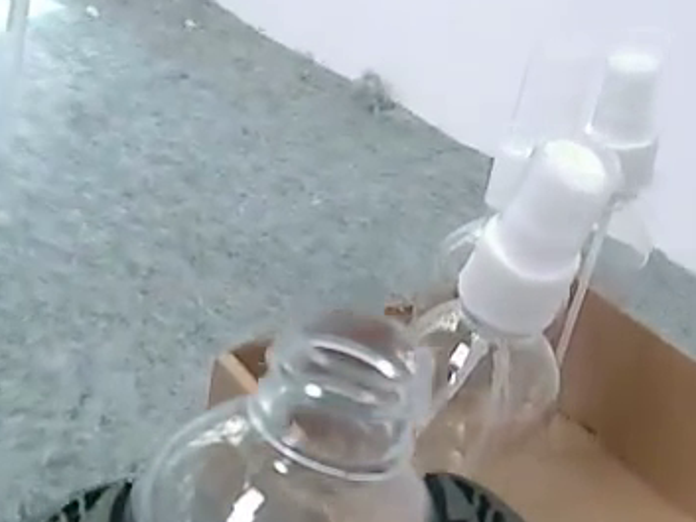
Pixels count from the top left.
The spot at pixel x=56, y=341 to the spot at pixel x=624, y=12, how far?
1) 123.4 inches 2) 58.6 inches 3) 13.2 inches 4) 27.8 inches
3) 13.2 inches
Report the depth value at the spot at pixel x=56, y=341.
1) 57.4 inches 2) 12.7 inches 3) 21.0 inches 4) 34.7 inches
2) 12.7 inches
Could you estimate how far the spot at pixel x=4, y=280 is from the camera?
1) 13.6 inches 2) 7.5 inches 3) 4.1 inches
1) 13.6 inches
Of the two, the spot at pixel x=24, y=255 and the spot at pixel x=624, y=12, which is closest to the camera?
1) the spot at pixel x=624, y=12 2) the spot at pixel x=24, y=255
2) the spot at pixel x=24, y=255
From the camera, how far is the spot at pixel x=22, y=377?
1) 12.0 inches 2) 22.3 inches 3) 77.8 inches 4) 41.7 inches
1) 12.0 inches
